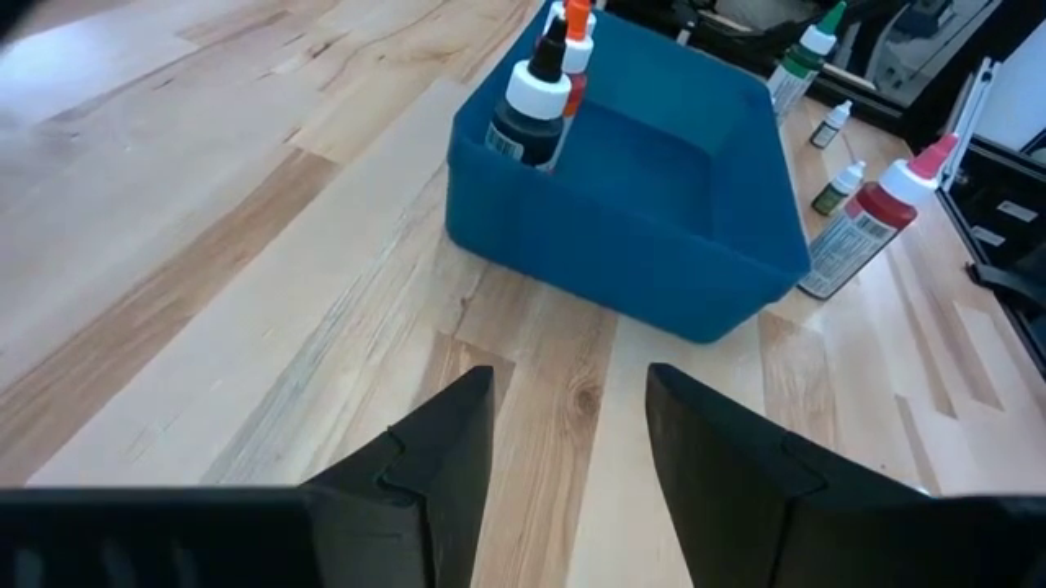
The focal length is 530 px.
the red-capped bottle at (873, 218)_width (m): 0.033
